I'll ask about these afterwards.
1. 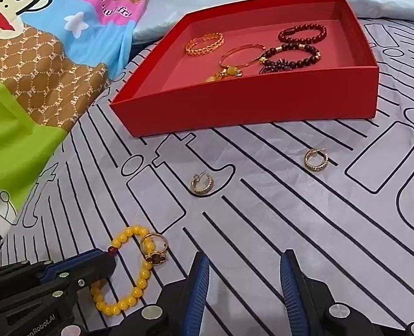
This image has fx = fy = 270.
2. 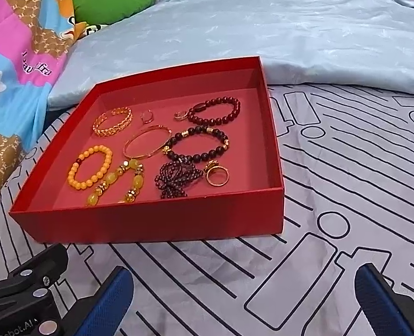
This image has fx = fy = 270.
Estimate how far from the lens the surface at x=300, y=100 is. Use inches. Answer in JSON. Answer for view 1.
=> {"answer_in": 7.9}
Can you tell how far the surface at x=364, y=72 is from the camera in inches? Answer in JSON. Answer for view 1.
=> {"answer_in": 6.4}
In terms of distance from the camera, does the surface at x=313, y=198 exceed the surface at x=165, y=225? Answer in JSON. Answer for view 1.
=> {"answer": false}
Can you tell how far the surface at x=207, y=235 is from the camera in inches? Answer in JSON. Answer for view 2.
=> {"answer_in": 7.8}
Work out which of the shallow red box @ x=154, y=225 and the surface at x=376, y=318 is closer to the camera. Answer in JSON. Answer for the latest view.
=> {"answer": "surface at x=376, y=318"}
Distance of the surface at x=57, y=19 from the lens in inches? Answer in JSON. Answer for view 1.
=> {"answer_in": 16.6}
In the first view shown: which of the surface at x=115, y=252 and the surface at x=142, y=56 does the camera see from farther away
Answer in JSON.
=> {"answer": "surface at x=142, y=56"}
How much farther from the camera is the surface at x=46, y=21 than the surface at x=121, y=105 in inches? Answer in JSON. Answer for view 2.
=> {"answer_in": 7.9}
